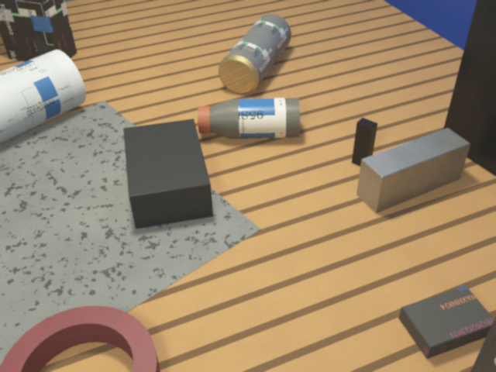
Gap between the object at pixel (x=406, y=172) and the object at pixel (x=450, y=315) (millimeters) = 110 millimetres
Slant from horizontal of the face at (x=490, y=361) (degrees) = 90 degrees
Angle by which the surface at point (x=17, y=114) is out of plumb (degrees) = 7 degrees
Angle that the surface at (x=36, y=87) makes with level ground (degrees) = 53 degrees
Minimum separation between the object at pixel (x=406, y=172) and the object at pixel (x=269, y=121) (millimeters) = 97 millimetres
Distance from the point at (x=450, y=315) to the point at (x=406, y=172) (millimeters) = 142 millimetres
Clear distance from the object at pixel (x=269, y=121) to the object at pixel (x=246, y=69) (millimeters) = 54 millimetres
